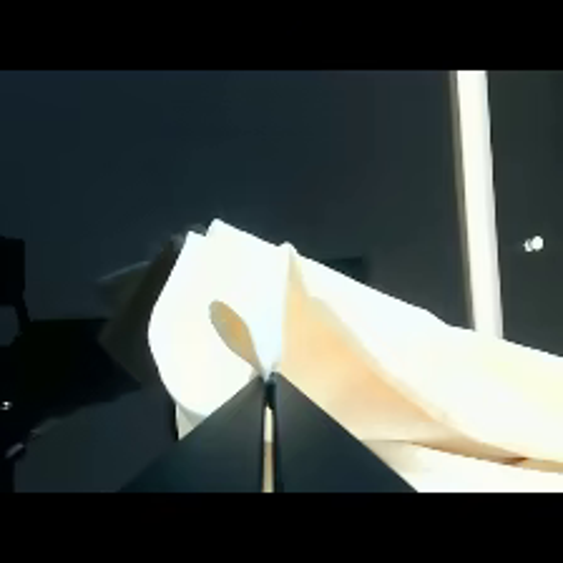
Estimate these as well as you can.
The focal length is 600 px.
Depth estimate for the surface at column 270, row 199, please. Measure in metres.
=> 0.284
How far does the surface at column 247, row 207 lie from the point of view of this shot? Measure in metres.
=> 0.279
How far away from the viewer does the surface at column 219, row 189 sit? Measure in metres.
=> 0.274
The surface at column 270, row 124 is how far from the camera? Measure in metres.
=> 0.283
